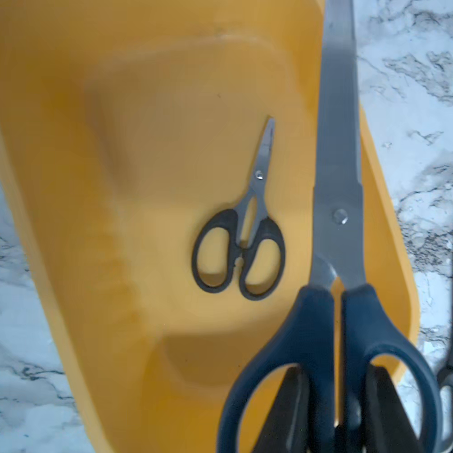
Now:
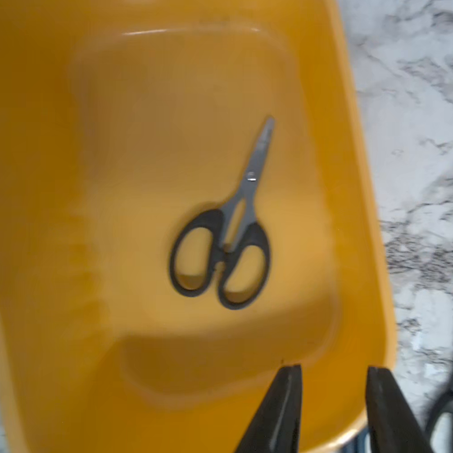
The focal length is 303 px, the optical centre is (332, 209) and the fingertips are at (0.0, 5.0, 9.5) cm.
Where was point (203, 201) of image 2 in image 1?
[217, 203]
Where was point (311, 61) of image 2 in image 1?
[305, 63]
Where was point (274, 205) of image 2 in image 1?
[281, 200]
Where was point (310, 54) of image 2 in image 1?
[303, 57]
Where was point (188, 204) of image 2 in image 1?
[203, 207]
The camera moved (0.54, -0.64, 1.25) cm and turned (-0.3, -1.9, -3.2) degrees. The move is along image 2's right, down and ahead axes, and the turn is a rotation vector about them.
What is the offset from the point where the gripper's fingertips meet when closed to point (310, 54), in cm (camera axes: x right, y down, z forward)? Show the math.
In image 1: (303, 57)
Lens distortion: small, but non-square pixels can throw off triangulation
Depth ≈ 18.4 cm
Right of the camera ≈ -1.4 cm
Down from the camera ≈ -8.8 cm
From the fingertips = (right, down, depth) − fingertips = (-1.4, -8.8, 18.4) − (0.0, 5.0, 9.5) = (-1.4, -13.8, 8.9) cm
If I closed now, would that point be between the fingertips? no
